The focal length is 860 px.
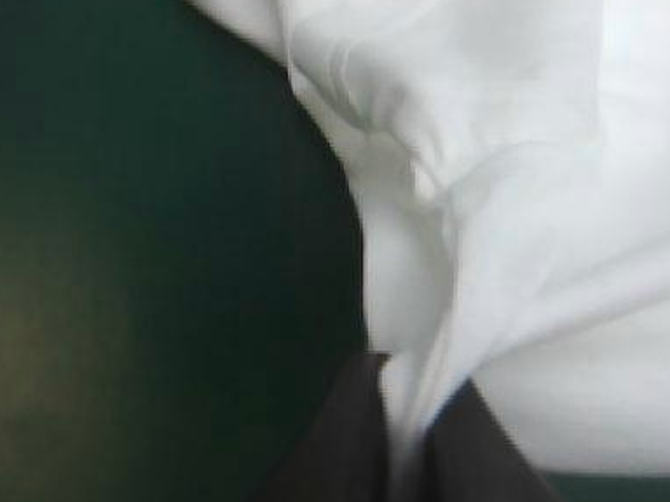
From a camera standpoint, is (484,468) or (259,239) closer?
(484,468)

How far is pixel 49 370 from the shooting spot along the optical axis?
23.9 centimetres

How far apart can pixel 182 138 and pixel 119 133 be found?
1.7 centimetres

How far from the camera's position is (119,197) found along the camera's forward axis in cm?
24.1

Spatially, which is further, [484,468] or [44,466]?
[44,466]

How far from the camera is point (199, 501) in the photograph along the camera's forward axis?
236mm

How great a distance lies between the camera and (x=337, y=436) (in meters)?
0.093

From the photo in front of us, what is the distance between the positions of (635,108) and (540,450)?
84mm

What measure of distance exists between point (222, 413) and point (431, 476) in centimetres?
15.1

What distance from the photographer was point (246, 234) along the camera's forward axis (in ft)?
0.773

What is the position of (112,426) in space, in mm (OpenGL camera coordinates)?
(-58, -46, -239)

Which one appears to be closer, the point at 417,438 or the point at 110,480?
the point at 417,438

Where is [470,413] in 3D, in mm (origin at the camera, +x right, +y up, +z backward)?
(15, -18, -98)

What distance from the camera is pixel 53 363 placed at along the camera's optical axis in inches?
9.43

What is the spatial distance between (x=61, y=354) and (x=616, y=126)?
0.511ft

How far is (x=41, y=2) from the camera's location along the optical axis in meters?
0.241

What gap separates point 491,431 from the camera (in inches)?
3.71

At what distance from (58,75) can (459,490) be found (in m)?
0.195

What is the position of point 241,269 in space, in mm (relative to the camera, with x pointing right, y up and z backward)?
(-25, -5, -235)

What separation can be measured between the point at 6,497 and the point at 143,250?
0.073 meters

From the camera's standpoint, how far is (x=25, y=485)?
23.9 cm
